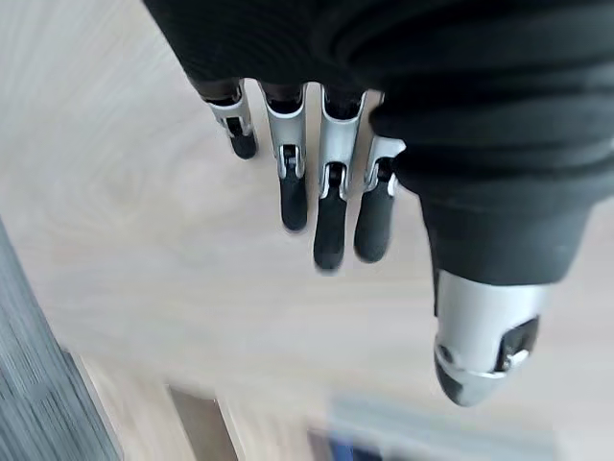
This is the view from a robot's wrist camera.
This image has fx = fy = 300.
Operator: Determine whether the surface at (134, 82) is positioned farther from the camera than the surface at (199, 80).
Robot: Yes
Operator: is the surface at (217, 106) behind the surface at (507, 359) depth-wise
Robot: Yes
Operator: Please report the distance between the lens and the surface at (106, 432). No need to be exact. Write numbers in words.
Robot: Sixty-one centimetres
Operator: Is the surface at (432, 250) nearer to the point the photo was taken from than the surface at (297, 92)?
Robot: Yes
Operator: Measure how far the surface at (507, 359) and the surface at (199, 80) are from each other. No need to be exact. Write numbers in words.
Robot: Twelve centimetres
